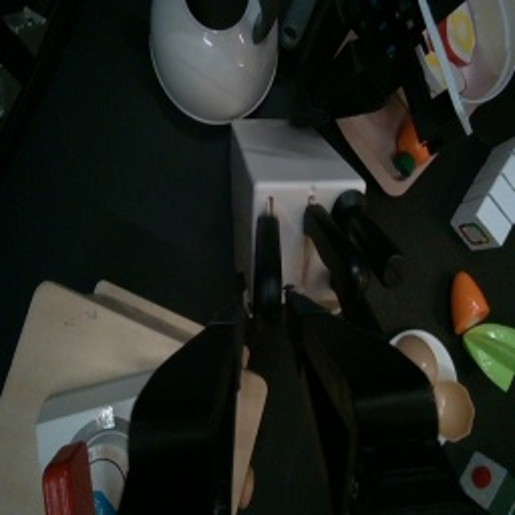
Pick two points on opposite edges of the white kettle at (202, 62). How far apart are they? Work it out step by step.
Actual span: about 11.4 cm
Edges: (153, 62), (276, 62)
Apparent span = 276 - 153 = 123 px
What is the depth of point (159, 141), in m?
0.307
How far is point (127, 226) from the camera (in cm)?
30.1
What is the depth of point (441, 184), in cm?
34.5
